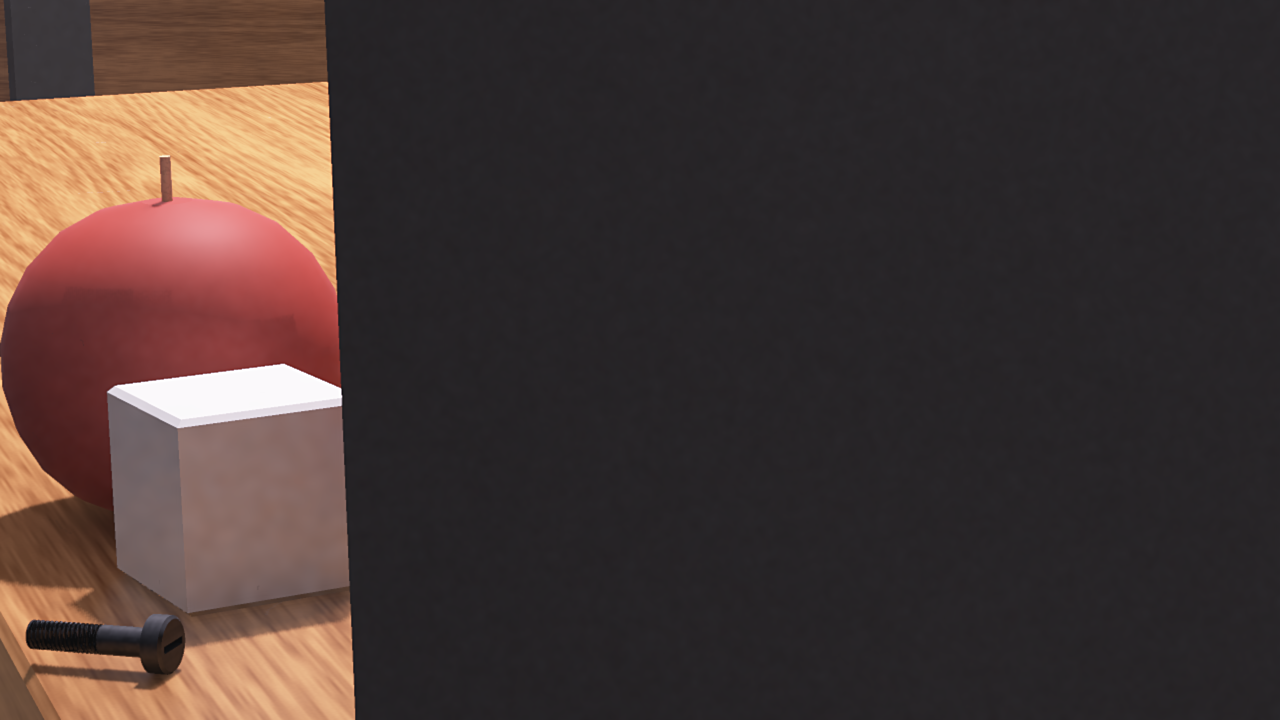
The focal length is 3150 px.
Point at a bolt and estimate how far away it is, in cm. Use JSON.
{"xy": [140, 643], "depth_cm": 59.7}
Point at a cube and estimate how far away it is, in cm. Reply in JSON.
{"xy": [230, 488], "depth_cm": 63.8}
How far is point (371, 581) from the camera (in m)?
0.36
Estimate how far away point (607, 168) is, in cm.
33.2
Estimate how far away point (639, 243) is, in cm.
33.1
